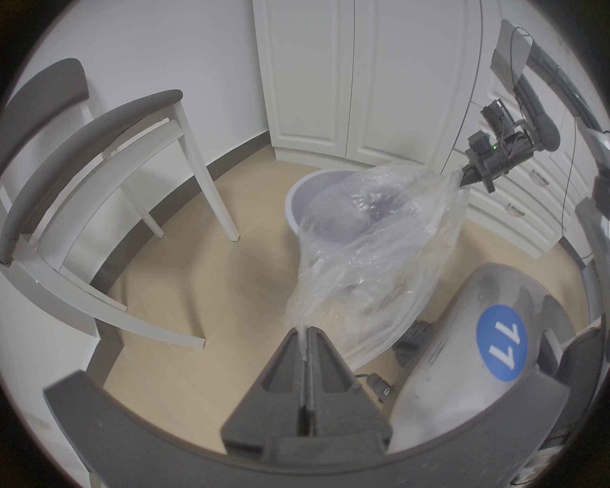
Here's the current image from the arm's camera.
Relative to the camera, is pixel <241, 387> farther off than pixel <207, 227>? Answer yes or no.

no

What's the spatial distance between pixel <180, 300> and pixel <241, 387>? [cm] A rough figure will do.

30 cm

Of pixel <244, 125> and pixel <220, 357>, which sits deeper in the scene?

pixel <244, 125>

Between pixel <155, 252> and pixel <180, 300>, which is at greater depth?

pixel <155, 252>

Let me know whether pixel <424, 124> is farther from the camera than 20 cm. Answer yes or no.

yes

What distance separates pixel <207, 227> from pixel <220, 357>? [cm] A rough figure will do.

46 cm

